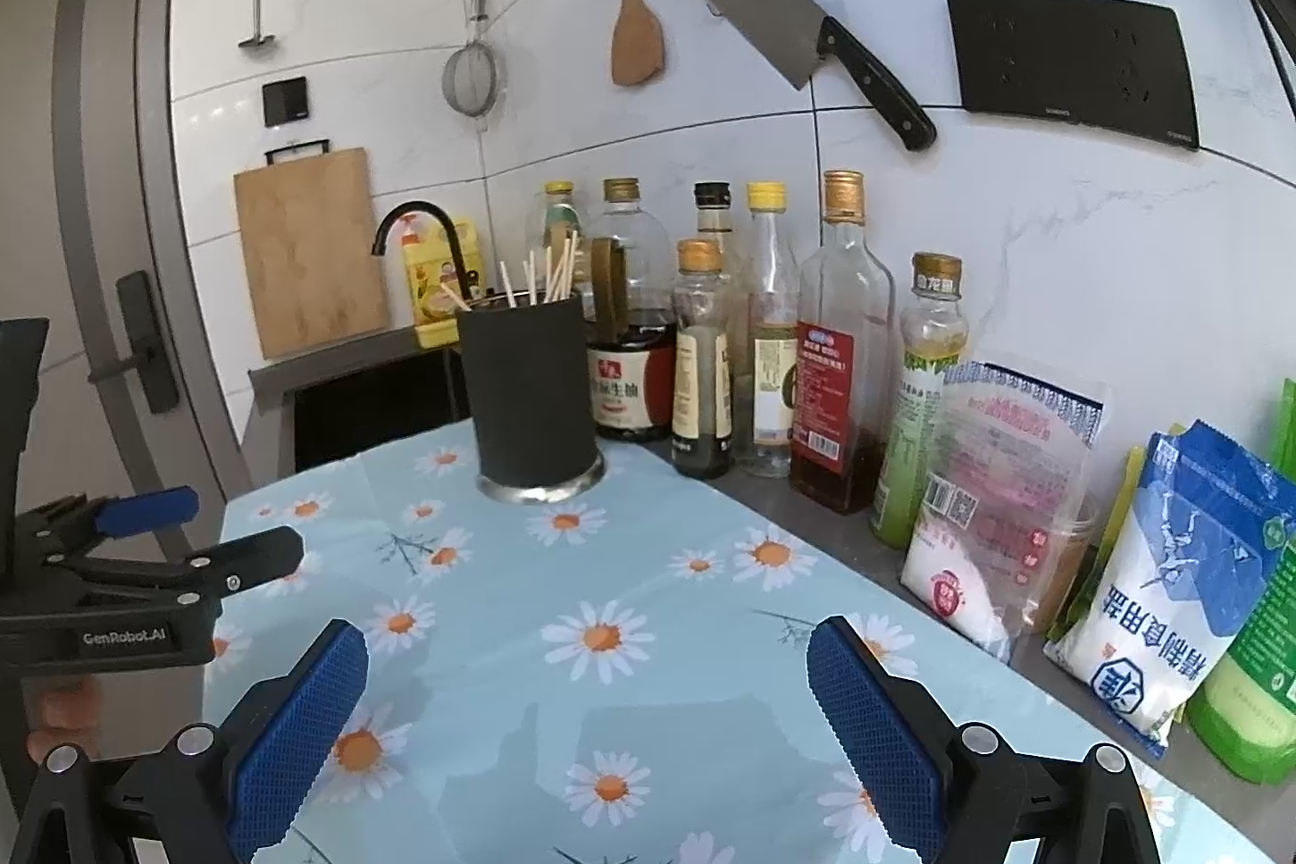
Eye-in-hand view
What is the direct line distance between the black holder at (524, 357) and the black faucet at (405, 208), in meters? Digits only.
0.536

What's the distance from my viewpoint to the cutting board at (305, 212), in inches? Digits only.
32.5

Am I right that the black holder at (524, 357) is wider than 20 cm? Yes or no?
no

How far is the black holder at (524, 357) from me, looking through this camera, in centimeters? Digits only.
41.4

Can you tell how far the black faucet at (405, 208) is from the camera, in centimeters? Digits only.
76.9

